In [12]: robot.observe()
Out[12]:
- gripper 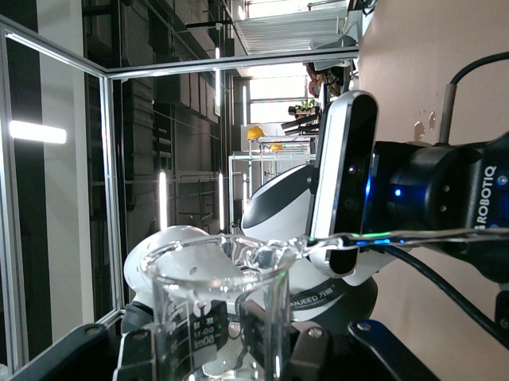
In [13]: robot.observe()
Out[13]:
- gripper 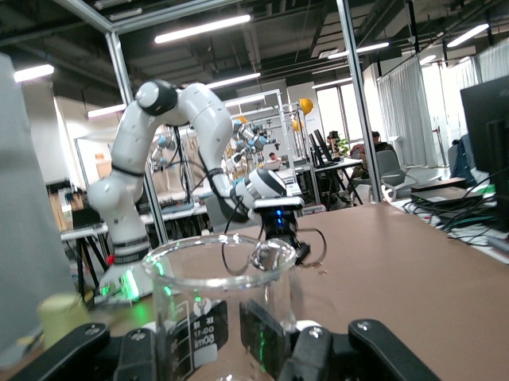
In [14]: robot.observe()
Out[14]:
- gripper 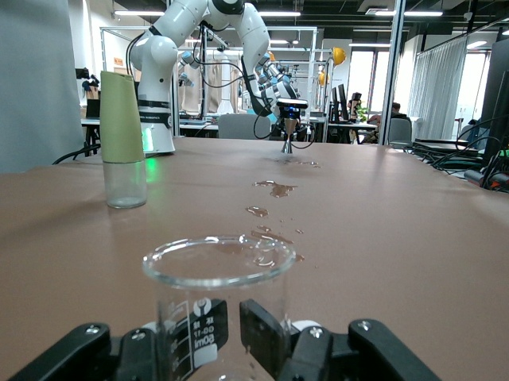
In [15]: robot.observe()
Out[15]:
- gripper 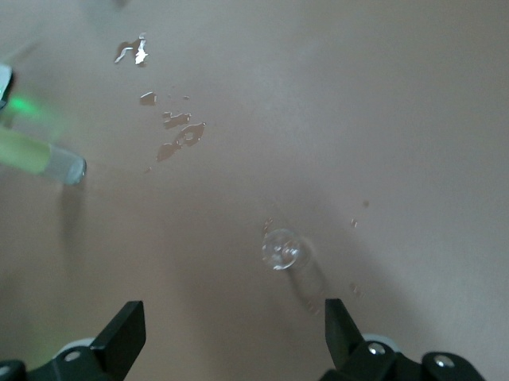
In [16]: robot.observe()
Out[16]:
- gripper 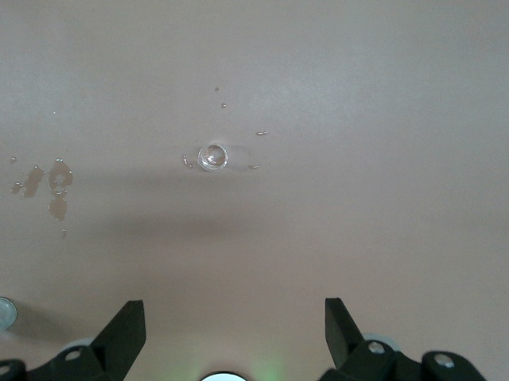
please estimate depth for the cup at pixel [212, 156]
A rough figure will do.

599 millimeters

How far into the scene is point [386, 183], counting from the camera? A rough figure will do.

617 millimeters

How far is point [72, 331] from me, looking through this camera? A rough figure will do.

666 millimeters

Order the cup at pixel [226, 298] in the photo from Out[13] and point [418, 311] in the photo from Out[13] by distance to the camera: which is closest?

the cup at pixel [226, 298] in the photo from Out[13]

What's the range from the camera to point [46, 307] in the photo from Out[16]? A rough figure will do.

653 millimeters

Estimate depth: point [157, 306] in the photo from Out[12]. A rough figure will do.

99 millimeters

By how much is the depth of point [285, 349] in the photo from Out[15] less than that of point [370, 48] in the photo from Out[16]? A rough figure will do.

149 millimeters

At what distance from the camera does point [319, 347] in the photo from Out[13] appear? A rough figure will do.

104 millimeters

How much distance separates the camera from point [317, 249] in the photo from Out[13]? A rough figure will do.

1085 millimeters

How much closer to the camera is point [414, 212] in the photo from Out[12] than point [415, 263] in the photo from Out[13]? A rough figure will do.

663 millimeters

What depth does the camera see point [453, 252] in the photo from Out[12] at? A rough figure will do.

149 millimeters

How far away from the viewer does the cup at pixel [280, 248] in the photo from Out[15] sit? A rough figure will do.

460 millimeters

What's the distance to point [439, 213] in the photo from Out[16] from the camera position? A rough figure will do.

633 millimeters

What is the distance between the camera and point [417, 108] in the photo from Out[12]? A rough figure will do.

647 millimeters

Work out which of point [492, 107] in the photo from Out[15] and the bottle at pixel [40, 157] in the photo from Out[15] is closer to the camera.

point [492, 107] in the photo from Out[15]

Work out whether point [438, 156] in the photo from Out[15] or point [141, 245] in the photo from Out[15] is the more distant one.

point [141, 245] in the photo from Out[15]

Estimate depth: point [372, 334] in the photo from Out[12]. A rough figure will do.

97 millimeters

